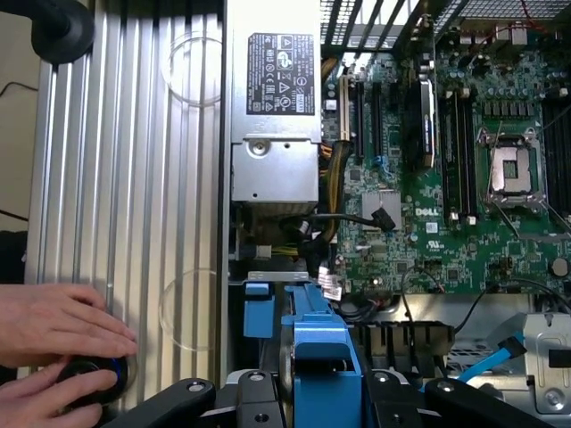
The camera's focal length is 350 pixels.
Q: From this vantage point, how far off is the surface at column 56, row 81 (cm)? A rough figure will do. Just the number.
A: 44
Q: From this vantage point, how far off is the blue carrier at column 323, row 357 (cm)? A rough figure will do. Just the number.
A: 10
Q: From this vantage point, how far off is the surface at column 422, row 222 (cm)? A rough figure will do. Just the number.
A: 40
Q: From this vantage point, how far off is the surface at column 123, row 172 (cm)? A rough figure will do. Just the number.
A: 43
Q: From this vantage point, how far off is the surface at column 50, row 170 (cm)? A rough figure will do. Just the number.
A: 43
